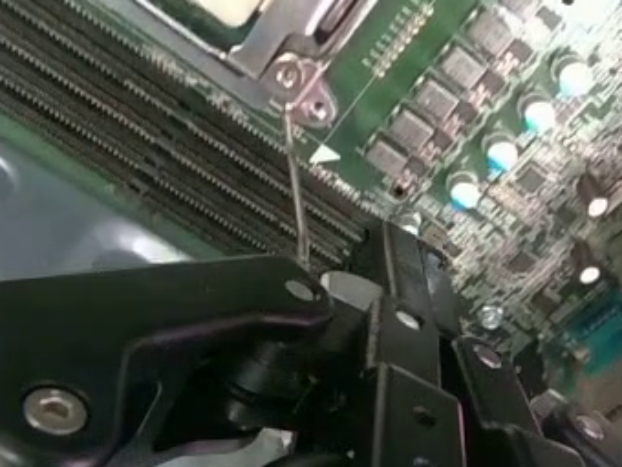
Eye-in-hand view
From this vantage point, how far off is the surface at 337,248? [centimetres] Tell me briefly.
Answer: About 22.0 cm from the camera.
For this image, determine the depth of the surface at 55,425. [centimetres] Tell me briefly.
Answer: Around 6.8 cm.
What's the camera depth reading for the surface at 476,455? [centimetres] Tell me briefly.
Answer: 10.1 cm from the camera.
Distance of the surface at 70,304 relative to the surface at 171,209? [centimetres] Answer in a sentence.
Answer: The distance is about 14.0 cm.
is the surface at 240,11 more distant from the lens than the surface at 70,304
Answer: yes
